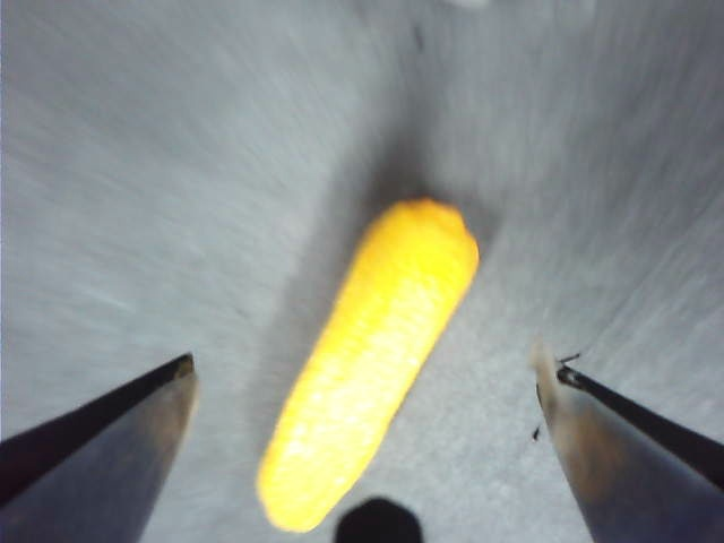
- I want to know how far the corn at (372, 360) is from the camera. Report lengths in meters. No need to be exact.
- 0.18 m or so.
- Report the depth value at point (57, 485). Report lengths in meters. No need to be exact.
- Maybe 0.08 m.
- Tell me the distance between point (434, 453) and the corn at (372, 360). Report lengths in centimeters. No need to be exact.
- That's roughly 7 cm.
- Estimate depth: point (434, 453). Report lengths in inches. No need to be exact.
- Looks like 9 in.
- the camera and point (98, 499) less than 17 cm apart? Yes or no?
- Yes.
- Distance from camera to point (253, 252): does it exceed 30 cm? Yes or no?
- No.
